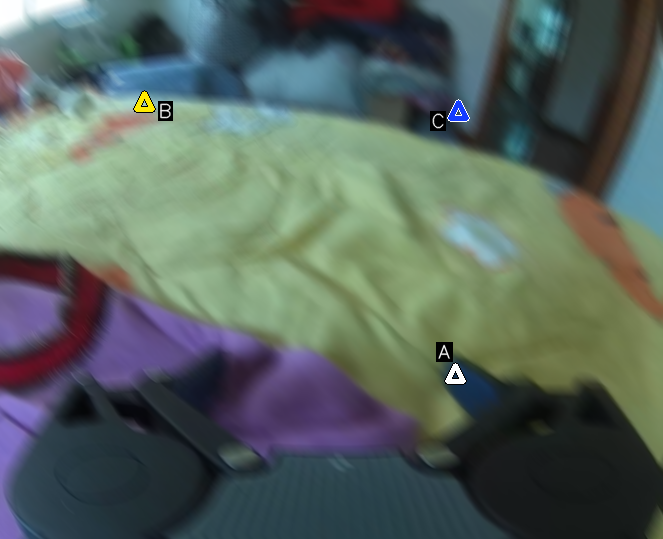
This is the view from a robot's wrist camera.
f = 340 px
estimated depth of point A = 122 mm.
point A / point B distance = 580 mm.
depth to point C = 1818 mm.
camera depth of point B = 444 mm.
